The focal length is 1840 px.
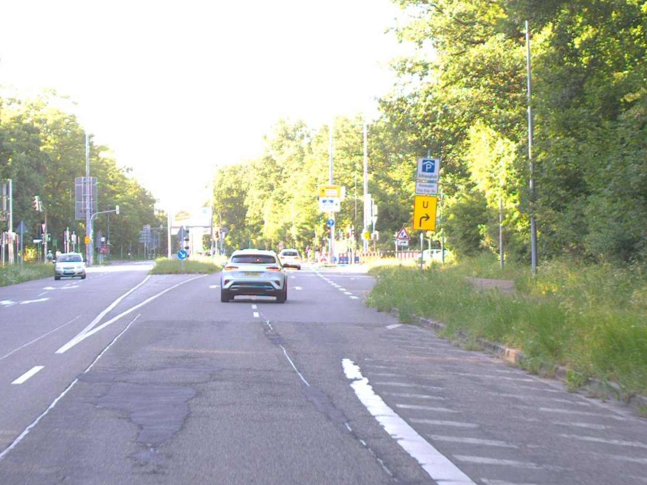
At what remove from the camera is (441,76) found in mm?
68322

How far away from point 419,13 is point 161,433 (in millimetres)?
55106

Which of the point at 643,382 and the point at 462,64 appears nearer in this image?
the point at 643,382

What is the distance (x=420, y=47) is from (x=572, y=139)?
11.9 m

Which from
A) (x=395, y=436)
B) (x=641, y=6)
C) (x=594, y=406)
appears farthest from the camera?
(x=641, y=6)

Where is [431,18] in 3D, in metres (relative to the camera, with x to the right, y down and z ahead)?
(4.07, -8.37, 69.40)

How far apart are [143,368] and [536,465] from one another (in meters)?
10.6

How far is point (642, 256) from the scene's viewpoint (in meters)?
45.4

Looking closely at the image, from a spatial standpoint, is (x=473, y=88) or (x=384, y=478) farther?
(x=473, y=88)

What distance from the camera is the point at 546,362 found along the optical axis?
23481 mm

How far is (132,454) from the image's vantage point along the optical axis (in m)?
13.9

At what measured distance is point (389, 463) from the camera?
1377 centimetres

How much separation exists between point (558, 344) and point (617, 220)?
25.1 meters

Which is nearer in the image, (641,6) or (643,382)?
(643,382)

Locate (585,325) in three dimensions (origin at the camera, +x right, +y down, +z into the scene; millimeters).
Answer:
(3219, 1016, 22696)

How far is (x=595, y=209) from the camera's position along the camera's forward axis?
51.3m

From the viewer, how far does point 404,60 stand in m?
68.8

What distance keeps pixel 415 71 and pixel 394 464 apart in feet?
188

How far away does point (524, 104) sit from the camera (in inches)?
2642

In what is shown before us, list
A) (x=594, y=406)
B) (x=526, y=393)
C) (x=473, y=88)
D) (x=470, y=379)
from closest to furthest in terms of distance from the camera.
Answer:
(x=594, y=406), (x=526, y=393), (x=470, y=379), (x=473, y=88)

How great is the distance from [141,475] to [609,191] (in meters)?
40.9

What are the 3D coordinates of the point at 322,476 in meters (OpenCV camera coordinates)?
(-0.01, 1.61, 12.74)

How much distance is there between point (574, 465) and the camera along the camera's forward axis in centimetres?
1379
